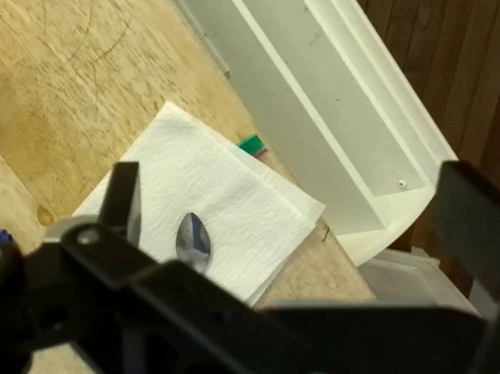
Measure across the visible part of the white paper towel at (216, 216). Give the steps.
Actual size ≈ 14.3 cm
Edge pixels: (124, 154), (284, 262)
Apparent size = √((284 − 124)² + (262 − 154)²) = 193 px
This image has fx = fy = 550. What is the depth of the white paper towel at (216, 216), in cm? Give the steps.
Distance = focal length × actual size / apparent size = 550 × 14.3 / 193 = 40.8 cm
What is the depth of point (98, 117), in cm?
41.0
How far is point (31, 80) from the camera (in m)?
0.409
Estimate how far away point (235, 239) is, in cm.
41.1
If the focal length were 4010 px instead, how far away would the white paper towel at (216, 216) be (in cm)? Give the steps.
Distance = focal length × actual size / apparent size = 4010 × 14.3 / 193 = 297.1 cm
